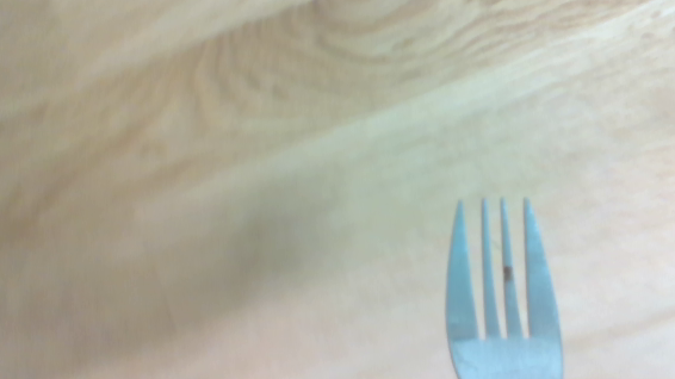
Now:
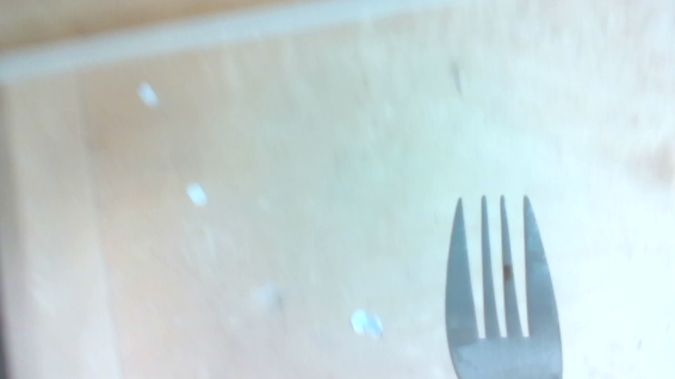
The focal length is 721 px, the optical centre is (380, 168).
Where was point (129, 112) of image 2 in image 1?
out of view
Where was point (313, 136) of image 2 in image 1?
out of view
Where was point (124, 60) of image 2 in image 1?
out of view
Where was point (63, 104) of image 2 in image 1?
out of view
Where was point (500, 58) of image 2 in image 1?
out of view
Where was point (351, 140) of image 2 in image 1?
out of view
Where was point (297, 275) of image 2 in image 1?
out of view
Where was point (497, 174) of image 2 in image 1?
out of view
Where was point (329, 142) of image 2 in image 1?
out of view
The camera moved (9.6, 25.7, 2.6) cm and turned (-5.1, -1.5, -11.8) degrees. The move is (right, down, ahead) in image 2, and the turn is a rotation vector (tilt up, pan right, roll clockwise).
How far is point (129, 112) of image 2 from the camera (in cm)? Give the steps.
Match in image 1: out of view, so can't triangulate
Estimated depth ~ 39.5 cm
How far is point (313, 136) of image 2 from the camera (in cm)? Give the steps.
Match in image 1: out of view, so can't triangulate
Estimated depth ~ 39.6 cm
